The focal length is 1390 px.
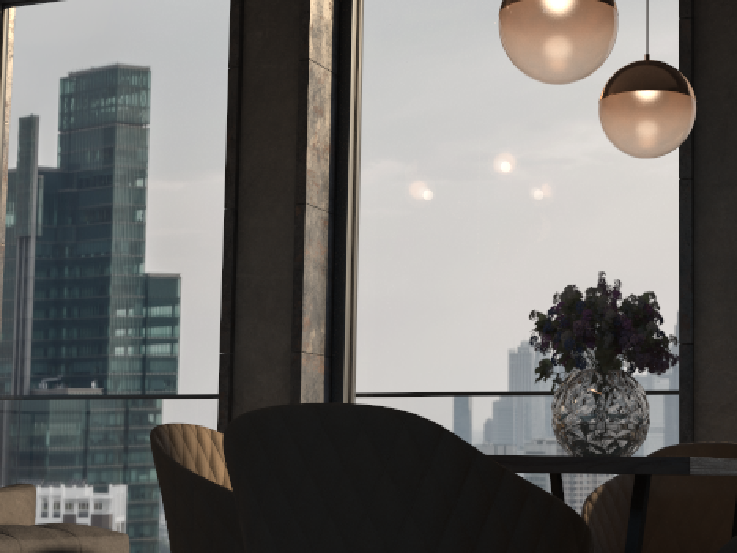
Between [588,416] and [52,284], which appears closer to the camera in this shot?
[588,416]

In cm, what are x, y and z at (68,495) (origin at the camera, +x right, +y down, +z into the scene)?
(-135, 99, 635)

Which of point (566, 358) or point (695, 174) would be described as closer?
point (566, 358)

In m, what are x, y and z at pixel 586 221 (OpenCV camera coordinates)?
(0.86, -0.22, 5.44)

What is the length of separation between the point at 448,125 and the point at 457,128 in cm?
5

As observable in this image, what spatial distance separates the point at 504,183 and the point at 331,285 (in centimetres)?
85

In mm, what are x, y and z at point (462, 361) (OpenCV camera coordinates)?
(379, 344, 5594)

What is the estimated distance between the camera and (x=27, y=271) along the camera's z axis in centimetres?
661

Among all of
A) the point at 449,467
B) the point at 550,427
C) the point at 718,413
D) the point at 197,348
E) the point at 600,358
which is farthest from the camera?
the point at 197,348

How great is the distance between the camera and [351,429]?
6.37 feet

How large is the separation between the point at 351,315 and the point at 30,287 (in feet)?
5.50

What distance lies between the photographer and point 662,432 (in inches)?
204

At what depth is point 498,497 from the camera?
1.94 meters

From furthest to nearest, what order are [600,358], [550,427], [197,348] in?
1. [197,348]
2. [550,427]
3. [600,358]

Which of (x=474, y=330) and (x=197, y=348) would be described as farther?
(x=197, y=348)

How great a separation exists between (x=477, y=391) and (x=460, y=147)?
1007 millimetres

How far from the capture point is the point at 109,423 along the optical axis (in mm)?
6300

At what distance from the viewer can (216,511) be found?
269 cm

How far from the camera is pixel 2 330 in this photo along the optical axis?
6632 millimetres

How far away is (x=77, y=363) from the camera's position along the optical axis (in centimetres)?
642

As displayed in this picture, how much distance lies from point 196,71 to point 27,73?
3.08ft

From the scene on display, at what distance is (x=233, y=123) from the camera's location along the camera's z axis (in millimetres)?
5862

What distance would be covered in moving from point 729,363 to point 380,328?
1541 mm
